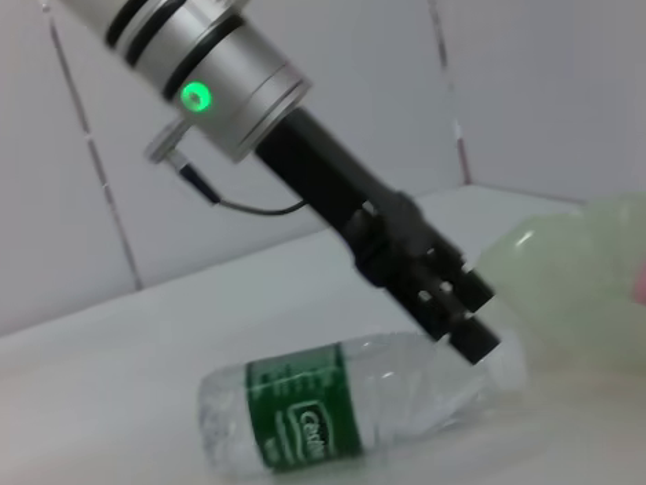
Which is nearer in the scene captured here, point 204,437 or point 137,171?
point 204,437

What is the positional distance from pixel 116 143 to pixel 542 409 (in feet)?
1.785

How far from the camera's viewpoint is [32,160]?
0.819m

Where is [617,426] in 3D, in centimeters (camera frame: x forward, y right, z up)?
(42.2, 15.1, -9.4)

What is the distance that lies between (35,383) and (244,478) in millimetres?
292

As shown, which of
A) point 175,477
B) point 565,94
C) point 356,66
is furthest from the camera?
point 356,66

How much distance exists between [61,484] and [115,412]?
0.292 ft

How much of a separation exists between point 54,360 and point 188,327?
0.116 m

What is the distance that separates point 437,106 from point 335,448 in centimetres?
60.2

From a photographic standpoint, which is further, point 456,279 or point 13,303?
point 13,303

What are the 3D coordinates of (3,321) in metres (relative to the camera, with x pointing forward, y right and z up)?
(0.839, -0.312, -0.078)

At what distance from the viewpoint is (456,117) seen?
969 mm

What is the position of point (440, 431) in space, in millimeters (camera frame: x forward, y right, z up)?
(456, 64, -104)

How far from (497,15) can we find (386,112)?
171 mm

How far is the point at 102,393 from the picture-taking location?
0.633 meters

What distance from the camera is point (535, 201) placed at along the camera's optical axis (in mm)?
858

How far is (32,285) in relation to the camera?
841 millimetres

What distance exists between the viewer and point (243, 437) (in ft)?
1.434

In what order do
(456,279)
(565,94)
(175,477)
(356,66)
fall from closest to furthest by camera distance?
(456,279), (175,477), (565,94), (356,66)

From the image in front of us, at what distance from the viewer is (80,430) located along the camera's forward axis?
1.896ft

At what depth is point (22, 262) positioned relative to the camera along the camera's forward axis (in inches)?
32.84

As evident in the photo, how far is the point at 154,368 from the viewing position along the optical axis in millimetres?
655
